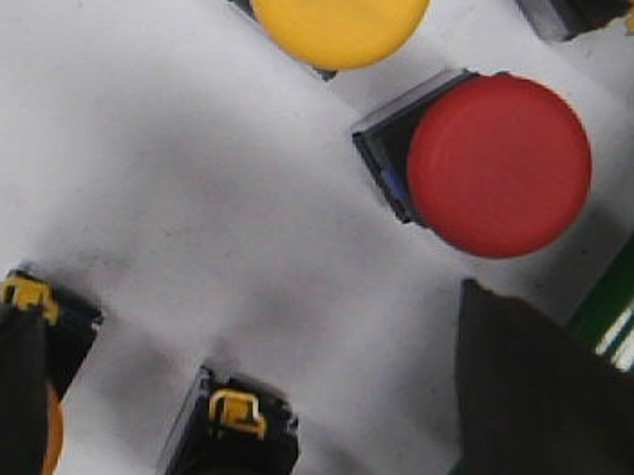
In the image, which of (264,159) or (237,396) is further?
(264,159)

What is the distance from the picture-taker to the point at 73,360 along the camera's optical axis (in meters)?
0.228

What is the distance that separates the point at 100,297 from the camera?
0.260 m

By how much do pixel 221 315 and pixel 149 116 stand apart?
2.47 inches

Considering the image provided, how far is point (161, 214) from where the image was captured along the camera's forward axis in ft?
0.846

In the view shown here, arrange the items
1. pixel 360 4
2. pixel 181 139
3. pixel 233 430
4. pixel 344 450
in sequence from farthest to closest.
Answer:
pixel 344 450
pixel 181 139
pixel 233 430
pixel 360 4

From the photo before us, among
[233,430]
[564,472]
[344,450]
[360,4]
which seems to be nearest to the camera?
[564,472]

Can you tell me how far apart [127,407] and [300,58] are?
132 mm

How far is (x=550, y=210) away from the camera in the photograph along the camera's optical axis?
19.1 cm

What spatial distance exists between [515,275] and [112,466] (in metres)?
0.133

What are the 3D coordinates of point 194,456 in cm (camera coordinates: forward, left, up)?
(22.9, 3.1, -5.5)

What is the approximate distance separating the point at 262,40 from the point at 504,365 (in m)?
0.164

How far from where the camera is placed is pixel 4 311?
0.112m

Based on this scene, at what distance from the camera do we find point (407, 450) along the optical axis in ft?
0.913

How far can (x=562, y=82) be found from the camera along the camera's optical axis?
0.264 m

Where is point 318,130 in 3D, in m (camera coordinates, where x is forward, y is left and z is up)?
(0.259, -0.001, 0.031)

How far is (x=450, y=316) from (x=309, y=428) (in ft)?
0.177

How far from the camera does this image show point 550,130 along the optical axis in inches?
7.42

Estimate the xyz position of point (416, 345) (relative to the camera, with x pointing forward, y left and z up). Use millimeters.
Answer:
(273, -29, -32)

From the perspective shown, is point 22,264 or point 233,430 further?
point 22,264

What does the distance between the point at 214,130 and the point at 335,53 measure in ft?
0.269

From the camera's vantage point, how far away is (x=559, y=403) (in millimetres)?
97

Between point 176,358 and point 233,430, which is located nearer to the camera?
point 233,430
